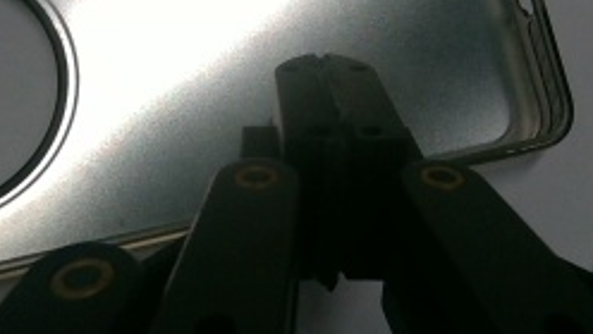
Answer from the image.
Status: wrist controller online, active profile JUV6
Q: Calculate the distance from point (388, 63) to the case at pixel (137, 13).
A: about 5.6 centimeters
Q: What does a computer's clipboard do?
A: It temporarily holds text or files you copy or cut so you can paste them somewhere else.
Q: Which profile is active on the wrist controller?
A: The active profile is JUV6.
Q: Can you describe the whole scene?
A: A dark gripper reaches in from the bottom of the view, over a shiny, silvery metal object with a raised rim. At the left edge there is part of a round shape with a dark and light ring around it. The background is plain grey, and bright light reflects off the metal.
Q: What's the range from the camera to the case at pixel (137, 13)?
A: about 10.9 centimeters
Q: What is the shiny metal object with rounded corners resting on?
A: A plain grey surface.
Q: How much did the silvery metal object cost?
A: I can't tell its price from the photo.
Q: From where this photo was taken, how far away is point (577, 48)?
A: about 12.6 centimeters
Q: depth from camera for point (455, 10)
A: about 12.1 centimeters
